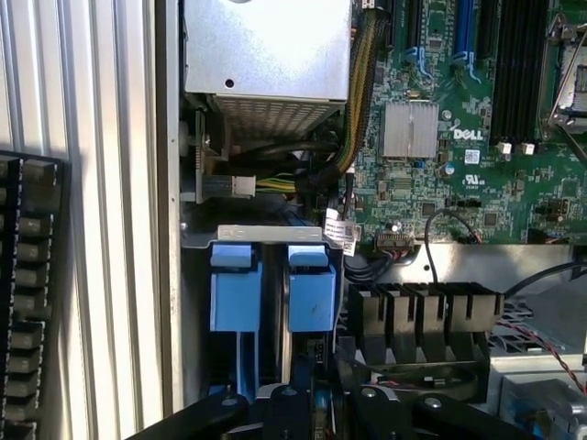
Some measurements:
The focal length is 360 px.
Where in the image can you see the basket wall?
I'd need a view that shows the basket wall, and this one doesn't.
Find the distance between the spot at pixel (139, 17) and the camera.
The camera is 27.5 cm from the spot at pixel (139, 17).
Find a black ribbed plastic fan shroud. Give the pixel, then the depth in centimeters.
(421, 316), 23.0 cm
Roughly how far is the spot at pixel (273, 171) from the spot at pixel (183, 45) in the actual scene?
approx 10.1 cm
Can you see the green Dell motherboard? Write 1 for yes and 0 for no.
1
